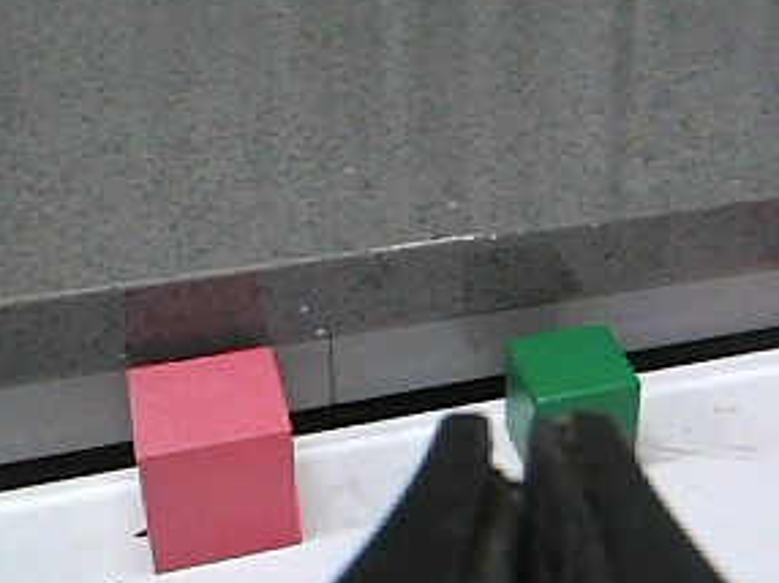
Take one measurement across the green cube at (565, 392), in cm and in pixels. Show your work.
True size ≈ 6.2 cm
Endpoints: (507, 399), (642, 383)
Size in pixels = √((642 − 507)² + (399 − 383)²) = 136 px
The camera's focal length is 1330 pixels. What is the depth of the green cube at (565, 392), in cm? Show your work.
Distance from the camera = focal length × true size ÷ size in pixels = 1330 × 6.2 ÷ 136 = 60.6 cm
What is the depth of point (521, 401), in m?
0.587
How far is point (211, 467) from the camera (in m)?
0.520
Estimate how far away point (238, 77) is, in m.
0.738
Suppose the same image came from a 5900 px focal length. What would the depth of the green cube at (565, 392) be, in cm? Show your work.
Distance from the camera = focal length × true size ÷ size in pixels = 5900 × 6.2 ÷ 136 = 269.0 cm
